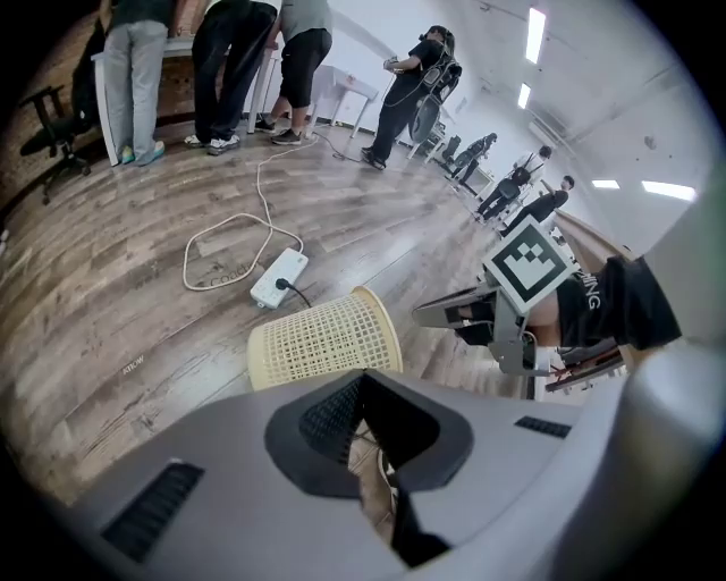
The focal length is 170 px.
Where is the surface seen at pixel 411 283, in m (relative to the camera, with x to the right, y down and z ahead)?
(0.241, -0.013, 0.803)

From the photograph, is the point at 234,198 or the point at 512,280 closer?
the point at 512,280

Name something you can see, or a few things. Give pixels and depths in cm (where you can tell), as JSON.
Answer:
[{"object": "wastebasket", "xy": [323, 340]}, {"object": "office chair", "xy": [56, 125]}, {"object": "white power strip", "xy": [290, 264], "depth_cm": 54.8}]

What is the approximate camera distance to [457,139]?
368.9 cm

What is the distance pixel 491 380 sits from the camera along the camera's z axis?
0.69 m

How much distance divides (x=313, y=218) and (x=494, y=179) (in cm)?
575.1

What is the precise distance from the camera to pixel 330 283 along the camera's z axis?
24.12 inches

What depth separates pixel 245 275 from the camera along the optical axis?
0.49 m

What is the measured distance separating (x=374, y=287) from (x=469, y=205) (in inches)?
128.77

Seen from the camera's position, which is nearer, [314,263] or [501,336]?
[501,336]

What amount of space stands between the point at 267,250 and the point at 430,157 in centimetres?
438.9

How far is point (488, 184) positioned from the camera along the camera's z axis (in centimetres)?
388.3

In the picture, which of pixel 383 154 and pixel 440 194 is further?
pixel 440 194

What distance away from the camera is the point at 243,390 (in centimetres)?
33.6

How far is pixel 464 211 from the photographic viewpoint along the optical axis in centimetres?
228.3

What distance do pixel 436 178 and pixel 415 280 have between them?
297.9 cm

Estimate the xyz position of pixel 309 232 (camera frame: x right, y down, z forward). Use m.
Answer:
(-0.223, -0.231, 0.698)

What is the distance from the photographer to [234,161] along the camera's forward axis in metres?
0.75
